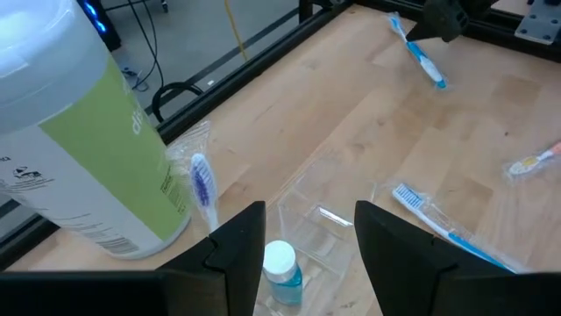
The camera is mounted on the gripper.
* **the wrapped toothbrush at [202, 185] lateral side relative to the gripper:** left
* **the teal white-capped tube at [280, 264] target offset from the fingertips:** 1.1 cm left; 7.1 cm down; 5.4 cm forward
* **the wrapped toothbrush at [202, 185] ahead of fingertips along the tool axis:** 4.8 cm
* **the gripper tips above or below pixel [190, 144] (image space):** below
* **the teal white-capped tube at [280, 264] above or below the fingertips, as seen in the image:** below
